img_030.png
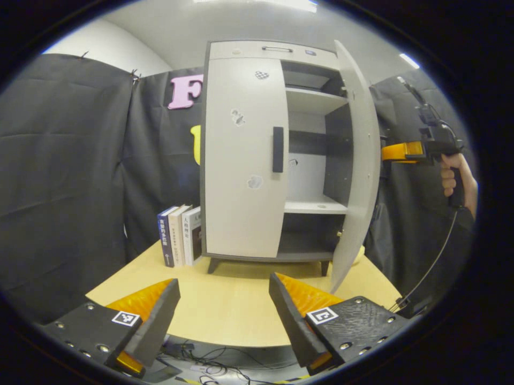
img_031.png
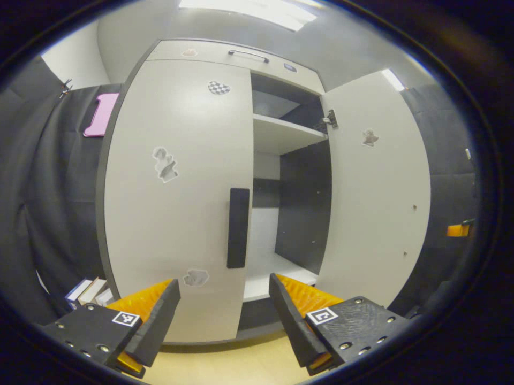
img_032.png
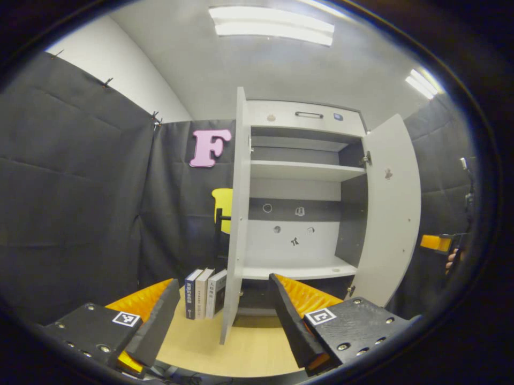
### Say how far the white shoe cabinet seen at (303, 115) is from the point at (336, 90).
171 cm

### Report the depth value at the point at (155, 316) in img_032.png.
7 cm

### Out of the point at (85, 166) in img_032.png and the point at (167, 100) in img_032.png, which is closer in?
The point at (85, 166) in img_032.png

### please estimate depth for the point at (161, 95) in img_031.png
24 cm

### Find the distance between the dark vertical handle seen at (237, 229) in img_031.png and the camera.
26 cm

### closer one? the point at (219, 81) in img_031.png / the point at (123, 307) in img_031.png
The point at (123, 307) in img_031.png

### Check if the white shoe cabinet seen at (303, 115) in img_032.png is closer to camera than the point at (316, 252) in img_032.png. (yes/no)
Yes

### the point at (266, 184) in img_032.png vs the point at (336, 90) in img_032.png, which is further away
The point at (336, 90) in img_032.png

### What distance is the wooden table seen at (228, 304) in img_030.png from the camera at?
47 cm

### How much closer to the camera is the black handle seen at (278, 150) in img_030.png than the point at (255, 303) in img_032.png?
20 cm

